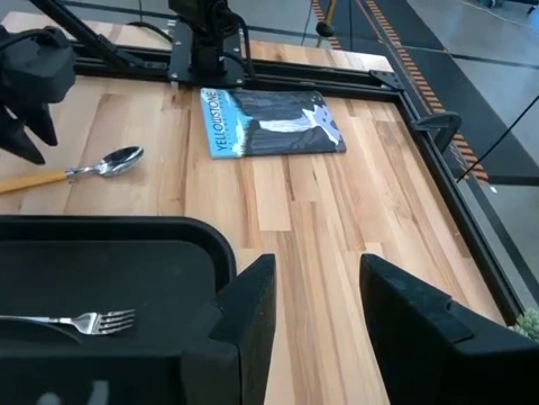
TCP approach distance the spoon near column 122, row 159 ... 369 mm.
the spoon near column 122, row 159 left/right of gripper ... Left.
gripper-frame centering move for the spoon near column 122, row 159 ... Left by 229 mm / down by 54 mm.
